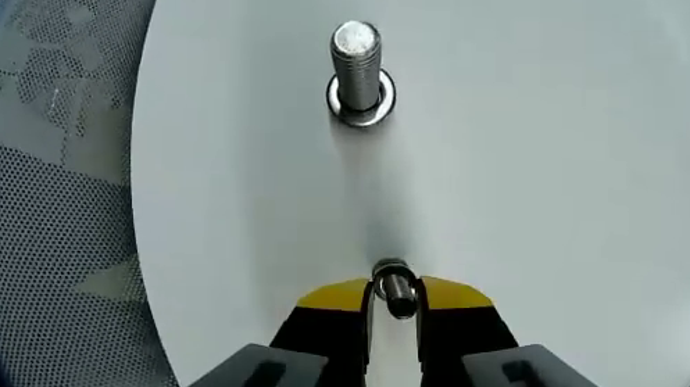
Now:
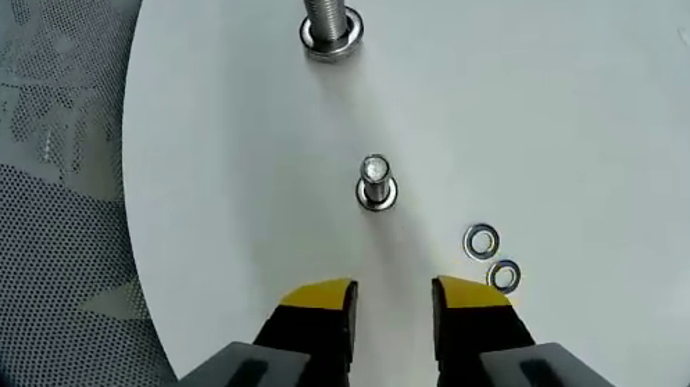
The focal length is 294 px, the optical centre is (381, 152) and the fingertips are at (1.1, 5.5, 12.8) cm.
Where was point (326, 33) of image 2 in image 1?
[356, 104]
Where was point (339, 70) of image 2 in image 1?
[366, 137]
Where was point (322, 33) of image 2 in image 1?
[352, 103]
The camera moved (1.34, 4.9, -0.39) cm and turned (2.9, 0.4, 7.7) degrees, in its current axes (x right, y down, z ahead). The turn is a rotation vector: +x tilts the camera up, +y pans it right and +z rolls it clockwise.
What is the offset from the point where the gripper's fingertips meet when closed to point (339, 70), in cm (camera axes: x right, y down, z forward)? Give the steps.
In image 1: (366, 137)
Lens distortion: small
Corrected for the turn = (366, 137) rotated by (-2.9, -0.4, -7.7) degrees = (363, 154)
Disparity in y = 154 - 70 = 84 px
Pixels from centre = 154 - 152 = 2 px
Depth = (focal length × move down - pixels from centre × move ahead) / disparity = (294 × 4.9 - 2 × (-0.39)) / 84 = (1440.6 - (-0.78)) / 84 = 1441.38 / 84 = 17.2 cm
Right of the camera ≈ -2.5 cm
Down from the camera ≈ -5.0 cm
From the fingertips = (right, down, depth) - fingertips = (-2.5, -5.0, 17.2) - (1.1, 5.5, 12.8) = (-3.6, -10.5, 4.4) cm
Would the fingertips close on that exact spot? no
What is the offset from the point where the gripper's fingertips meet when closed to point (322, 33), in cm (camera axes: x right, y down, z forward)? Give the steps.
In image 1: (352, 103)
Lens distortion: too large to triangulate
Depth ≈ 14.6 cm
Right of the camera ≈ -3.1 cm
Down from the camera ≈ -6.3 cm
From the fingertips = (right, down, depth) - fingertips = (-3.1, -6.3, 14.6) - (1.1, 5.5, 12.8) = (-4.2, -11.8, 1.8) cm
Would the fingertips close on that exact spot? no
